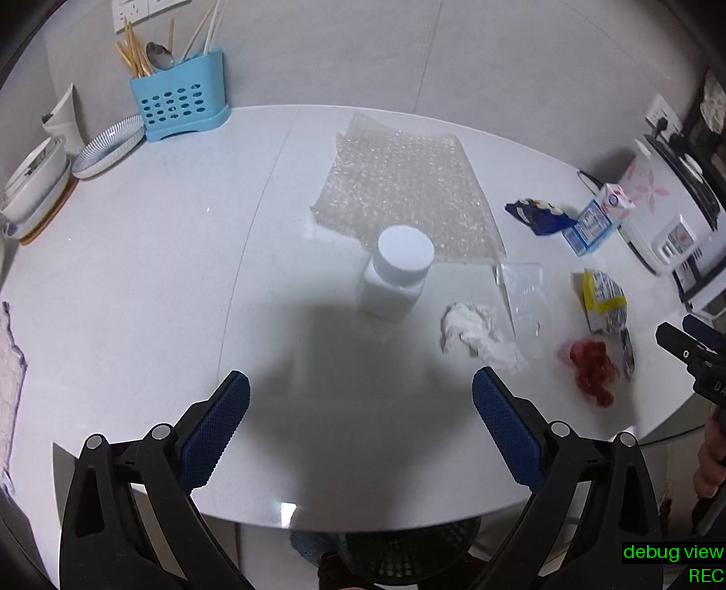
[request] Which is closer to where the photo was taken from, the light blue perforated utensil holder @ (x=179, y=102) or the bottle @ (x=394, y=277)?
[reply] the bottle
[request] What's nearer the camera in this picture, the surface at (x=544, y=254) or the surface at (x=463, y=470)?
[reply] the surface at (x=463, y=470)
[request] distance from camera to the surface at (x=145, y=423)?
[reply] 152 mm
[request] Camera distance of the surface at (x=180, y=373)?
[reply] 177 mm
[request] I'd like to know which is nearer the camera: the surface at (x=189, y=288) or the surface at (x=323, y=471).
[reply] the surface at (x=323, y=471)
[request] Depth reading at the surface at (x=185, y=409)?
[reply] 165 mm
